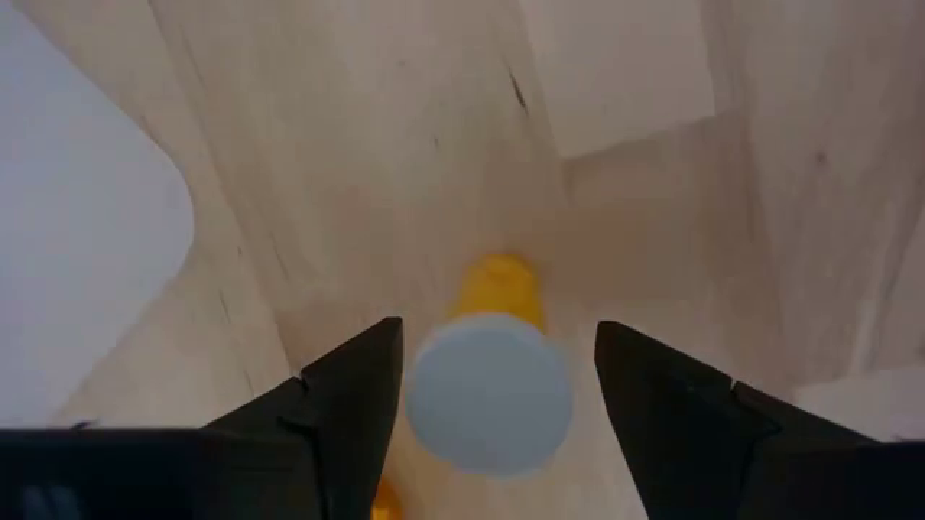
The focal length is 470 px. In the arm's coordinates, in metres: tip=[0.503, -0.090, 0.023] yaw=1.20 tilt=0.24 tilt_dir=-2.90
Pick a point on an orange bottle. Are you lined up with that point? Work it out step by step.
Orange bottle: at (486, 379)
Going straight down, the gripper lands at: (508, 345)
Error right in the picture ≈ -0.002 m
Error up in the picture ≈ 0.006 m, ignoring height (the point only appears below the landing spot because of the viewpoint)
Picture right, in the arm's axes = (cos(yaw), sin(yaw)) = (cos(1.20), sin(1.20)) = (0.362, 0.932)
Picture up, in the arm's axes = (-sin(yaw), cos(yaw)) = (-0.932, 0.362)
Move = error right × picture right + error up × picture up = -0.002 × (0.362, 0.932) + 0.006 × (-0.932, 0.362) = (-0.006, 0.000) m
New position = tip + move = (0.503, -0.090) + (-0.006, 0.000) = (0.497, -0.090) m
Length of the move = √((-0.006)² + 0.000²) = 0.006 m
Lined up (within 0.02 m)? 0.006 < 0.02, so yes
